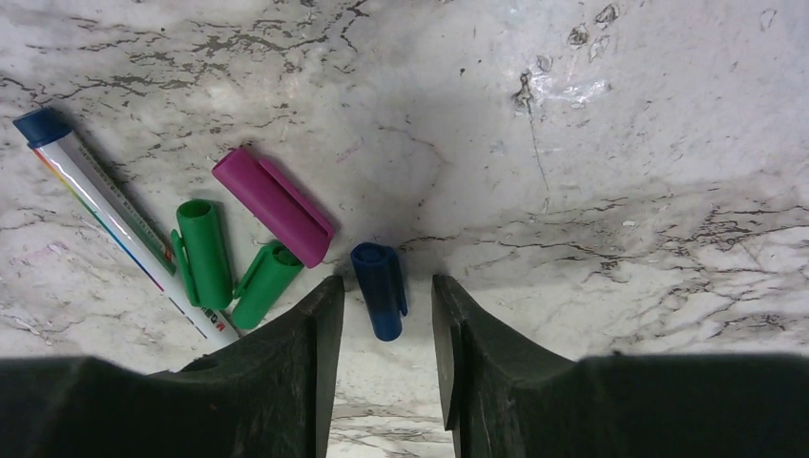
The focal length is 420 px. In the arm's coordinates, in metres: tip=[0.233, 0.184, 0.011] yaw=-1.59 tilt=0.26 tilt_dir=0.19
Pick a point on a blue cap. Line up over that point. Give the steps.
Blue cap: at (379, 288)
Where the gripper would land: (388, 282)
Gap right in the image ≈ -0.002 m
Gap up in the image ≈ 0.007 m
Image right, in the arm's axes = (cos(yaw), sin(yaw)) = (cos(-1.59), sin(-1.59)) = (-0.019, -1.000)
Image up, in the arm's axes = (-sin(yaw), cos(yaw)) = (1.000, -0.019)
Move = gap right × image right + gap up × image up = -0.002 × (-0.019, -1.000) + 0.007 × (1.000, -0.019) = (0.007, 0.002) m
Target = tip + move = (0.233, 0.184) + (0.007, 0.002) = (0.240, 0.186) m
Length of the move = √(0.007² + 0.002²) = 0.007 m
Lined up before moving (within 0.02 m)? 0.007 < 0.02, so yes
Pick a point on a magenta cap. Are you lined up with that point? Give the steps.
Magenta cap: at (272, 205)
Where the gripper would land: (388, 282)
Gap right in the image ≈ -0.033 m
Gap up in the image ≈ 0.038 m
Image right, in the arm's axes = (cos(yaw), sin(yaw)) = (cos(-1.59), sin(-1.59)) = (-0.019, -1.000)
Image up, in the arm's axes = (-sin(yaw), cos(yaw)) = (1.000, -0.019)
Move = gap right × image right + gap up × image up = -0.033 × (-0.019, -1.000) + 0.038 × (1.000, -0.019) = (0.039, 0.032) m
Target = tip + move = (0.233, 0.184) + (0.039, 0.032) = (0.272, 0.216) m
Length of the move = √(0.039² + 0.032²) = 0.050 m
Lined up (within 0.02 m)? 0.050 ≥ 0.02, so no
